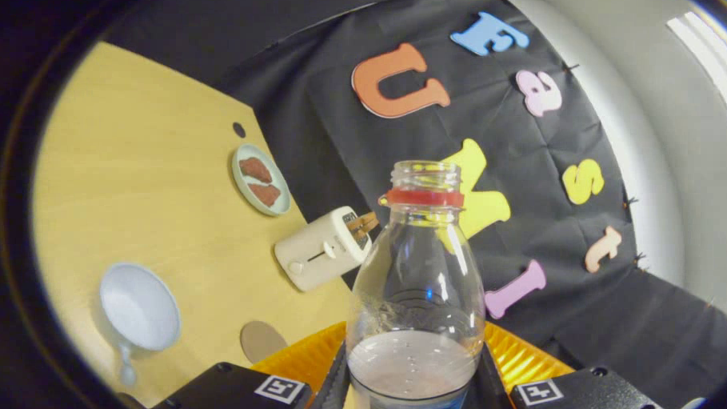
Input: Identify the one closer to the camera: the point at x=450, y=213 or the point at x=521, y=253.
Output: The point at x=450, y=213
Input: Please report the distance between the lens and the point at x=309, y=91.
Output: 83.7cm
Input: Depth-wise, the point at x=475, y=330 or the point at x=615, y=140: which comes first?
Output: The point at x=475, y=330
